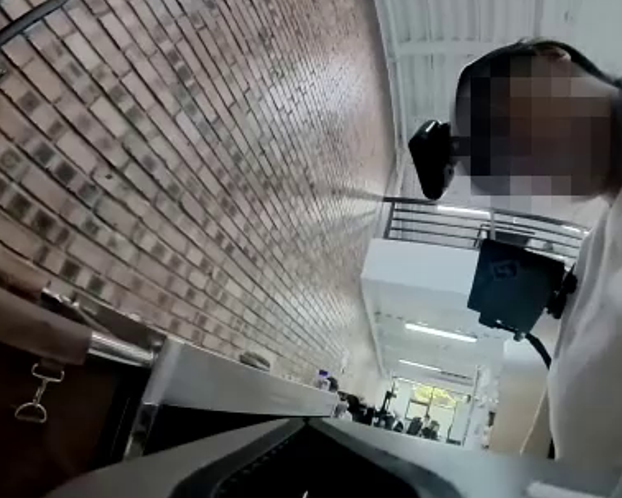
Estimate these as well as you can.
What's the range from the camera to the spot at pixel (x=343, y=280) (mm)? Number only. 2290
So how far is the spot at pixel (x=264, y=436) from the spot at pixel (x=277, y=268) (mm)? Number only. 1187
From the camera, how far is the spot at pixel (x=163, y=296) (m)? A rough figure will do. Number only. 0.67
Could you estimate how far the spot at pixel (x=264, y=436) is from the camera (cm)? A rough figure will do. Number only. 7
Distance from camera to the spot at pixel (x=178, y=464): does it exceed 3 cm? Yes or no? yes
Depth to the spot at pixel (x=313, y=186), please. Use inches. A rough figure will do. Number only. 61
